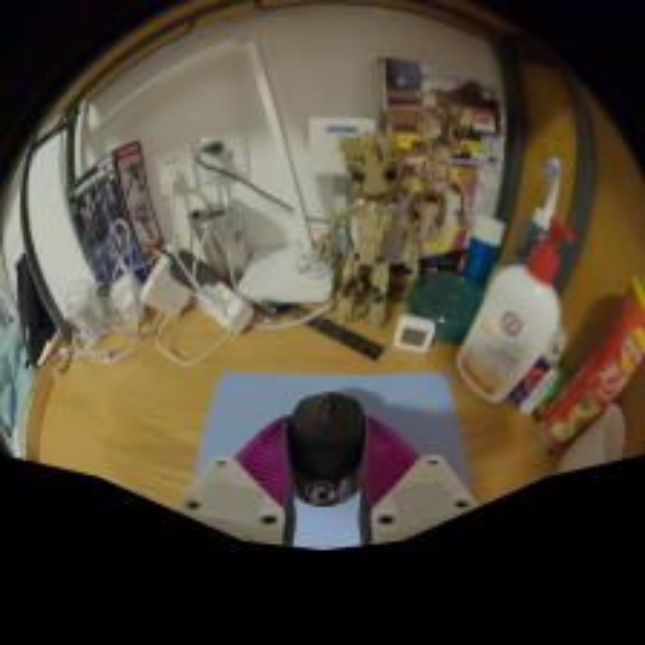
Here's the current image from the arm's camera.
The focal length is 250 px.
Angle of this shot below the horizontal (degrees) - 45 degrees
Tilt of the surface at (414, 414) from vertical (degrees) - 90 degrees
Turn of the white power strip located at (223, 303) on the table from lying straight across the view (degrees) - 37 degrees
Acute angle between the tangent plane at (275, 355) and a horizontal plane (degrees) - 0 degrees
